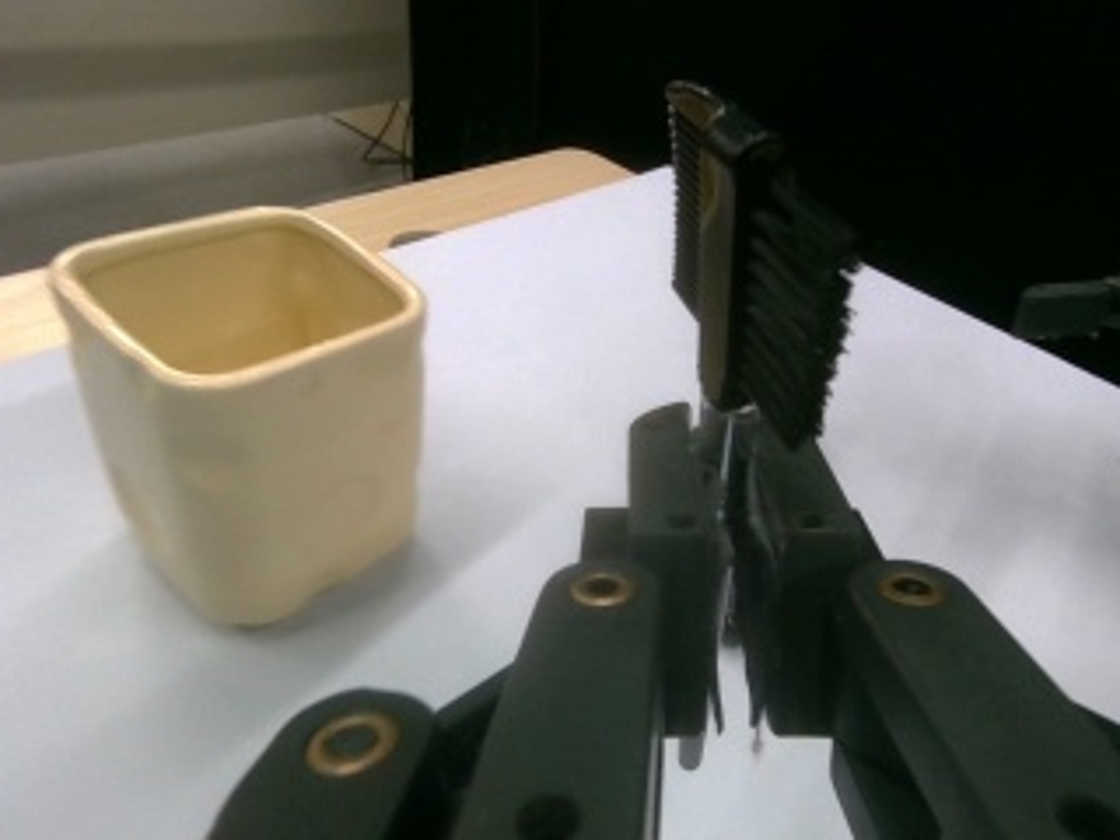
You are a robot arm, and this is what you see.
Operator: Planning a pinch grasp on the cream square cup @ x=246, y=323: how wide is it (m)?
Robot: Something like 0.100 m.
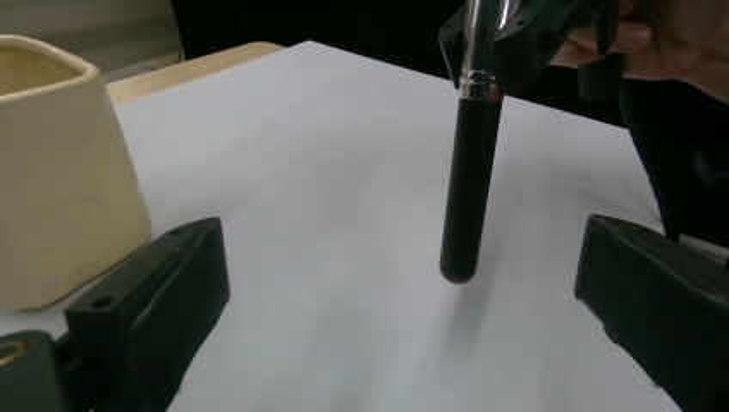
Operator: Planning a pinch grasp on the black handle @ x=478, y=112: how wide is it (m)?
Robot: Something like 0.015 m.
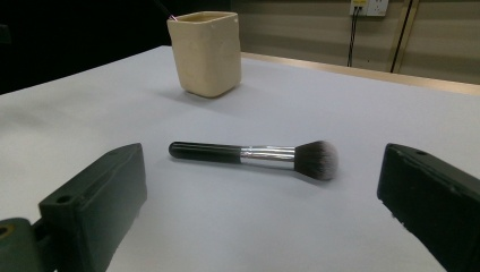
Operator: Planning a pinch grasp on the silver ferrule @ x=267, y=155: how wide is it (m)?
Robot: Something like 0.018 m.
